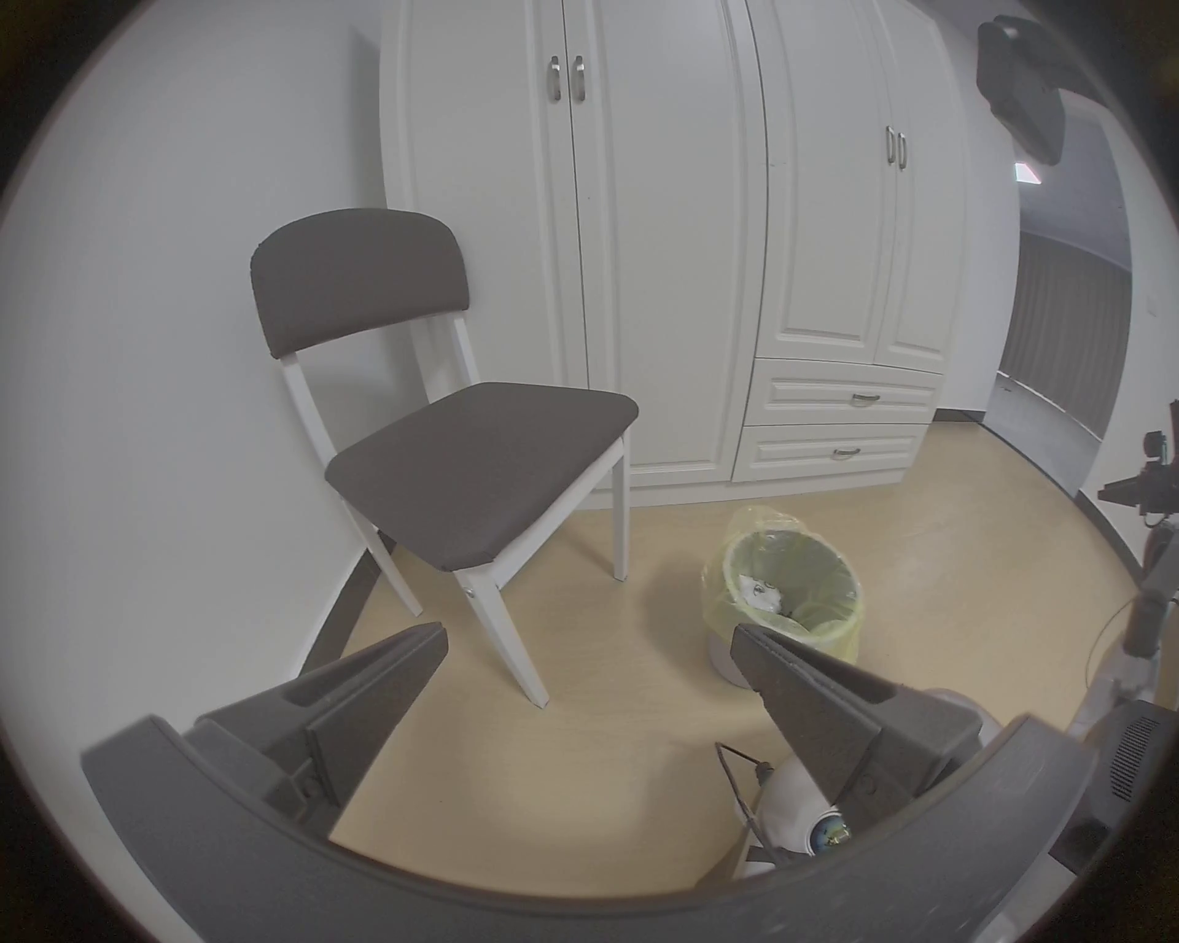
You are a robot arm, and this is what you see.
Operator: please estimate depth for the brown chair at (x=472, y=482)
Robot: 0.328 m
